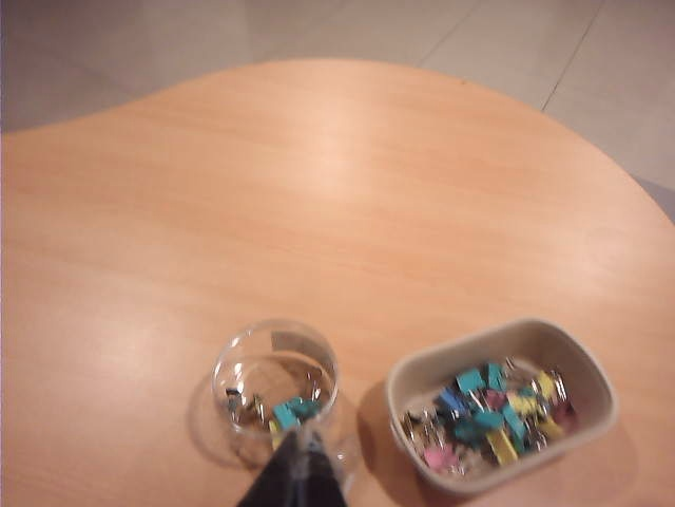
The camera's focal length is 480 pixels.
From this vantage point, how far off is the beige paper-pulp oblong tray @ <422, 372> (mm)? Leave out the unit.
401
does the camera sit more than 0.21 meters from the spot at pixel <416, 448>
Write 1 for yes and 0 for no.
1
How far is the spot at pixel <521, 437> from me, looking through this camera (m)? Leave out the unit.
0.380
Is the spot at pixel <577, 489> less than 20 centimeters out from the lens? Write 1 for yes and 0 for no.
0
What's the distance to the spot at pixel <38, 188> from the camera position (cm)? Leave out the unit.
53.1
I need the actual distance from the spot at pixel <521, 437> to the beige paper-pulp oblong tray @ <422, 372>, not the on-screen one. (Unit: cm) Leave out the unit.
9.0
